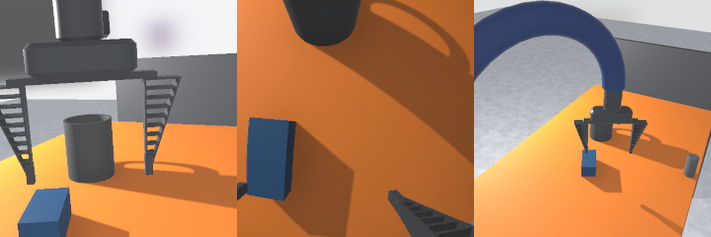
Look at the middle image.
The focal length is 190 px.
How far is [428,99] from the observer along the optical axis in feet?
0.677

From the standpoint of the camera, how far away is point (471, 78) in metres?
0.216

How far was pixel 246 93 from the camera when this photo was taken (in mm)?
183

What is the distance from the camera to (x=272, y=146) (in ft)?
0.504

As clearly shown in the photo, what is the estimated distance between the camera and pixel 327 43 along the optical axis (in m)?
0.189

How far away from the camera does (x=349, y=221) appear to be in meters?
0.190

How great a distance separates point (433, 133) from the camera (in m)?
0.206

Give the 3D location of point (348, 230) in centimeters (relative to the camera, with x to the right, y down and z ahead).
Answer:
(-0.5, 12.6, 19.0)

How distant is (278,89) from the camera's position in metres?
0.188

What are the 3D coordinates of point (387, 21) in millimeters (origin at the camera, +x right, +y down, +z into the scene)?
(40, -114, 205)

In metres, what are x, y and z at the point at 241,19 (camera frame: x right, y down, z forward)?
(-0.135, -0.126, 0.186)

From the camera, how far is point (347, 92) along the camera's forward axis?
0.196m
